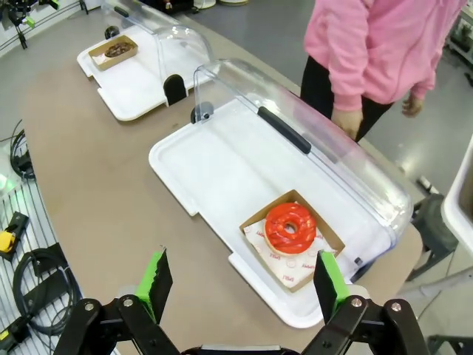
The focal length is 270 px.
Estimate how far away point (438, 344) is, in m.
0.981
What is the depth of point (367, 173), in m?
0.325
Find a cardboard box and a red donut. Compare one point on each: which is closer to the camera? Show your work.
Cardboard box: at (104, 63), depth ≈ 68.9 cm
Red donut: at (293, 214), depth ≈ 45.4 cm
Compare the depths: 45.4 < 68.9
Answer: red donut
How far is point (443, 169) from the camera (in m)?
1.713
